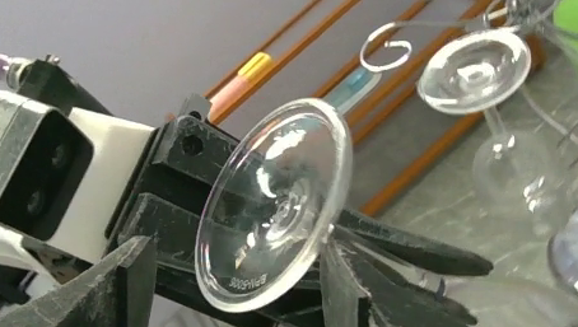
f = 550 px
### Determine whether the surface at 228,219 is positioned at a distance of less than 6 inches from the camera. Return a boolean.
False

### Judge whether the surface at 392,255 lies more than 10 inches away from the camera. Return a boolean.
False

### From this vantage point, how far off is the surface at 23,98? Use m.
Around 0.17 metres

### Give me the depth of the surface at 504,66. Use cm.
Around 35 centimetres

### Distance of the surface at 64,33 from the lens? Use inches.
Around 30 inches

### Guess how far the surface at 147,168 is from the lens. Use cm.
Around 20 centimetres

